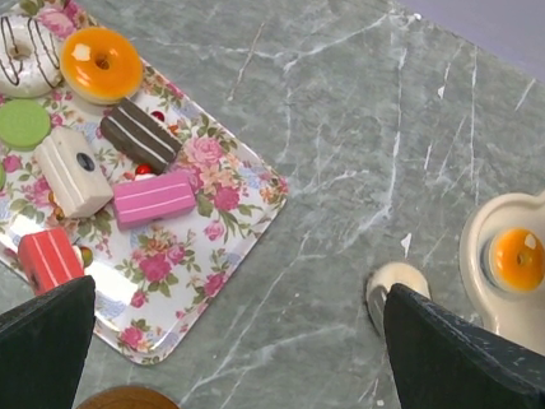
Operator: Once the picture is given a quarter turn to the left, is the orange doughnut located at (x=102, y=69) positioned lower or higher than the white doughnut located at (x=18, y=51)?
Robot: Higher.
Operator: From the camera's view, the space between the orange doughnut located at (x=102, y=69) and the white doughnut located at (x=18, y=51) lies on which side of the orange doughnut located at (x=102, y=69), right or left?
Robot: Left.
